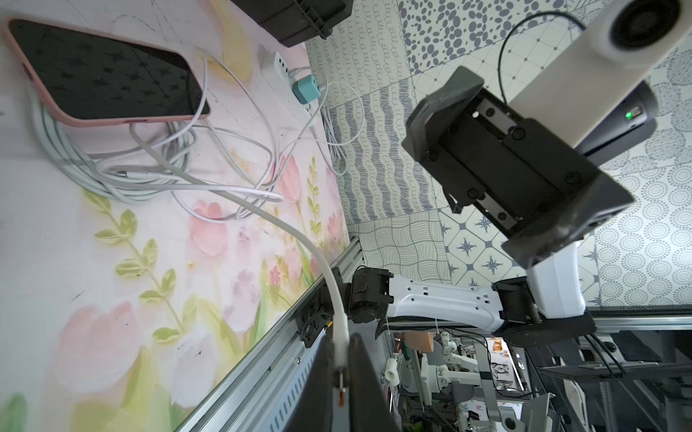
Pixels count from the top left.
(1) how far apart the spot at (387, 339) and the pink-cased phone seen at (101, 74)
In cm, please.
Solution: 94.3 centimeters.
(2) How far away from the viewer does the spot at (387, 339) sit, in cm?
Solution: 87.8 centimeters.
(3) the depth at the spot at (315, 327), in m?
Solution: 0.461 meters.
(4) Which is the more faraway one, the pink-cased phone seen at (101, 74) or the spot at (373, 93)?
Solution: The spot at (373, 93).
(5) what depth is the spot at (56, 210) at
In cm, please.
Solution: 18.8 centimeters.
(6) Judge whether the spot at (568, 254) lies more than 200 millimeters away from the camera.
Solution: Yes.
